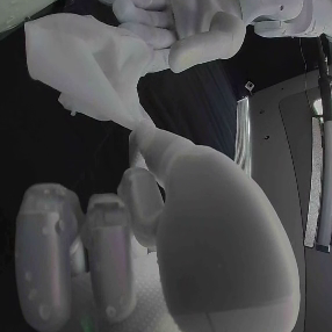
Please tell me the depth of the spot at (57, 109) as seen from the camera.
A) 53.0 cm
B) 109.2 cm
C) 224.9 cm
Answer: A
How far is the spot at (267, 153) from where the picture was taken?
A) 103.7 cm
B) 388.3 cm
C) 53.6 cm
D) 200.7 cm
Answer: D
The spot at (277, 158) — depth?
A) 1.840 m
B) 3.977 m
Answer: A
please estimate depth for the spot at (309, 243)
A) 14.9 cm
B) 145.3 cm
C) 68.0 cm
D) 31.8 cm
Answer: D
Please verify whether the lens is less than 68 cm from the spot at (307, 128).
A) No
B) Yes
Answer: A
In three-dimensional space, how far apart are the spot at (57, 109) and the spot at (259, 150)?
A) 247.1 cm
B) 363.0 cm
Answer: A
